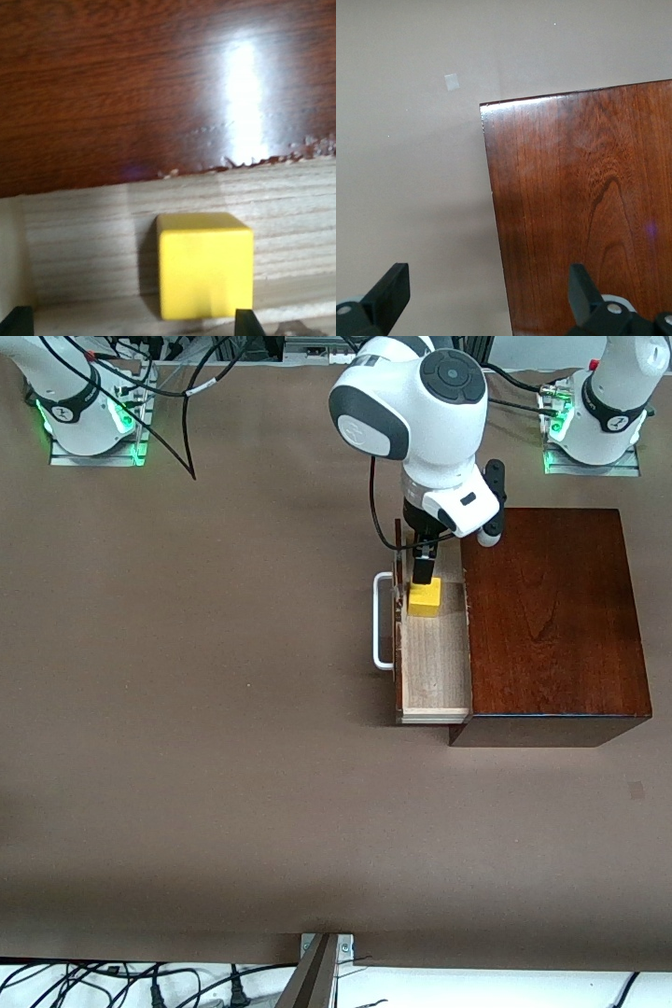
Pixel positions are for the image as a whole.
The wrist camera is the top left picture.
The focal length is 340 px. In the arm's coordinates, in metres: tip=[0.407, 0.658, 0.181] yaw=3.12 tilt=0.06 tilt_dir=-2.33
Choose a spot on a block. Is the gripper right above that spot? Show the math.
Block: pixel (204, 267)
Where the gripper would land: (139, 275)
Error right in the picture ~ 0.035 m
Error up in the picture ~ 0.020 m
Picture right, in the arm's axes = (cos(yaw), sin(yaw)) = (cos(3.12), sin(3.12)) = (-1.000, 0.022)
Picture up, in the arm's axes = (-sin(yaw), cos(yaw)) = (-0.022, -1.000)
Move = error right * picture right + error up * picture up = 0.035 * (-1.000, 0.022) + 0.020 * (-0.022, -1.000) = (-0.035, -0.019) m
Target = tip + move = (0.407, 0.658) + (-0.035, -0.019) = (0.372, 0.639) m
Length of the move = sqrt((-0.035)**2 + (-0.019)**2) = 0.040 m
Lined up (within 0.02 m)? 0.040 >= 0.02, so no
